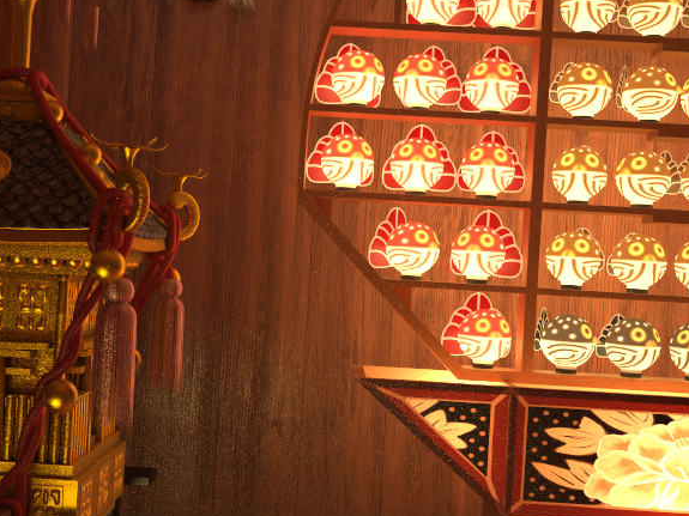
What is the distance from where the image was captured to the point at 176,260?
3.35m

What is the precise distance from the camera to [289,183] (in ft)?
11.0

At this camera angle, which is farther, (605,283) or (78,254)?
(605,283)

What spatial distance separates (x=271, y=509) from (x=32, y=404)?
1.78 metres

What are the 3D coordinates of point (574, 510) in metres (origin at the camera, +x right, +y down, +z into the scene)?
(0.56, 0.62, 2.60)

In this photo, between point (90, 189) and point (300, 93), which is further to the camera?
point (300, 93)

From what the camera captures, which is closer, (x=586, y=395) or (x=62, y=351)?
(x=62, y=351)

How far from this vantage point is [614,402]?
8.55 ft

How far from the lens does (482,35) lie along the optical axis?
2.75 m

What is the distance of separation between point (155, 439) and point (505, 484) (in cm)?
124

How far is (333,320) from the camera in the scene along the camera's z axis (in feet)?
11.0

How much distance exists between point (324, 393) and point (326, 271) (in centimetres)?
39

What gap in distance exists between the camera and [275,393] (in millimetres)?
3354

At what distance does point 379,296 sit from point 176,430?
30.4 inches

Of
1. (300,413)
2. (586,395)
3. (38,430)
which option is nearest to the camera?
(38,430)

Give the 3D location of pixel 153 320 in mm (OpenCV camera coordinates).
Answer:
(-377, 123, 2084)

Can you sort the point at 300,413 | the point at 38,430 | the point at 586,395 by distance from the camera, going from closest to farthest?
1. the point at 38,430
2. the point at 586,395
3. the point at 300,413

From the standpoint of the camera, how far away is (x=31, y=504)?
1657 millimetres

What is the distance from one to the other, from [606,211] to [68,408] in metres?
1.62

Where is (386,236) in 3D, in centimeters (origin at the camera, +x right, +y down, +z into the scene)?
(11, -6, 282)

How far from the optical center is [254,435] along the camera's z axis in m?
3.35

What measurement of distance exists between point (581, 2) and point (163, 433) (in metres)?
1.80

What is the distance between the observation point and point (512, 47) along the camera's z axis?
133 inches
